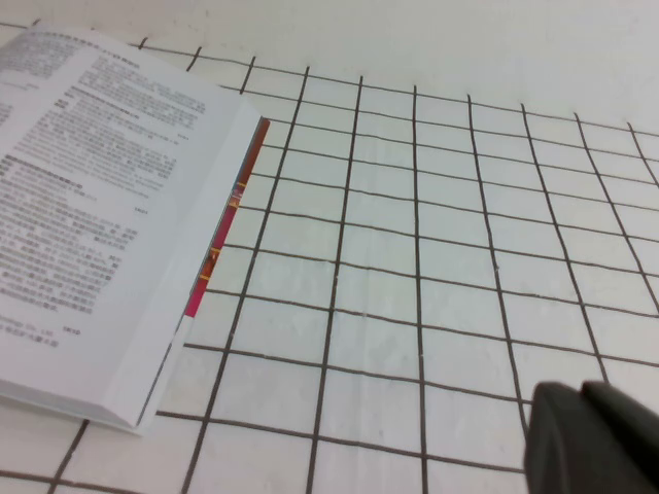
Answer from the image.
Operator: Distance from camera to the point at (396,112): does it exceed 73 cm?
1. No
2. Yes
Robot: 1
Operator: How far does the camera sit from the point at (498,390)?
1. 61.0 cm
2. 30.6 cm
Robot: 2
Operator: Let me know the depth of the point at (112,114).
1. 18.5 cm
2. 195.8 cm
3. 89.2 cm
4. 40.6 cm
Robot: 4
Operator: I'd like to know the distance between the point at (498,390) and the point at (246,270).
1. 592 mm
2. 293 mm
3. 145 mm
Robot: 3
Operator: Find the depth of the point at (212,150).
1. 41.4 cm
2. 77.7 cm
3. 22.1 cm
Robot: 1
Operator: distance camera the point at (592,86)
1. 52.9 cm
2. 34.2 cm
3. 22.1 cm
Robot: 1
